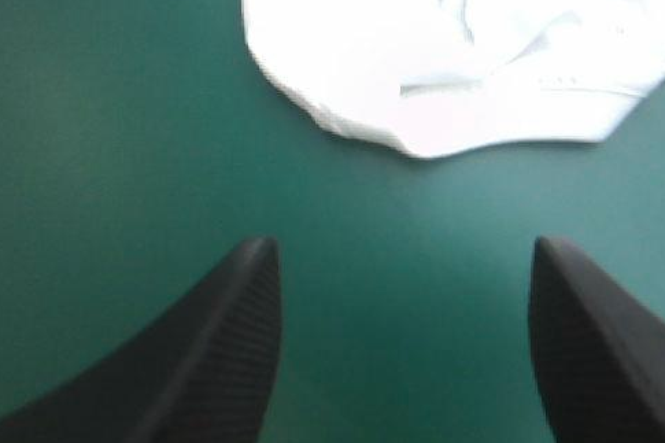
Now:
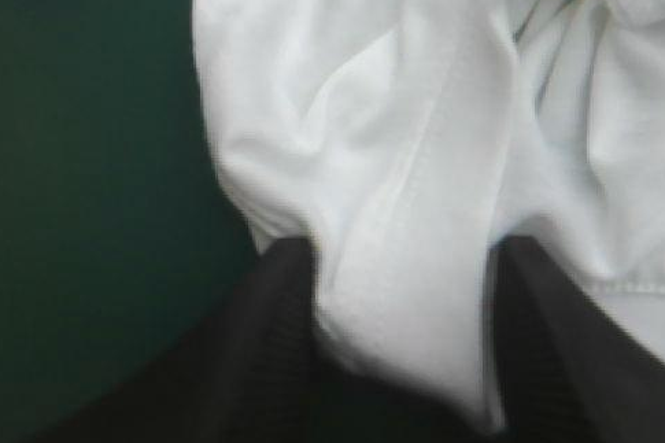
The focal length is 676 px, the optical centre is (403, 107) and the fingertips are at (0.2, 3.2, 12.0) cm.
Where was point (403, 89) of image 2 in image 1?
out of view
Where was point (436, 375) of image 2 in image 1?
[381, 135]
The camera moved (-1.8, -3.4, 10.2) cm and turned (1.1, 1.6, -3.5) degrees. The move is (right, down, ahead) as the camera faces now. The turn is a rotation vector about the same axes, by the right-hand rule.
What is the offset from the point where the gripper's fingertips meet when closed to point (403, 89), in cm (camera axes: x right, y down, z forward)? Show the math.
In image 1: out of view, so can't triangulate
Depth by eye ≈ 11.7 cm
Right of the camera = (x - centre x) · depth / focal length = (403 - 403) · 11.7 / 676 = 0.0 cm
Down from the camera = (y - centre y) · depth / focal length = (89 - 107) · 11.7 / 676 = -0.3 cm
From the fingertips = (right, down, depth) - fingertips = (0.0, -0.3, 11.7) - (0.2, 3.2, 12.0) = (-0.2, -3.5, -0.3) cm
If I closed now, would that point be between the fingertips? no
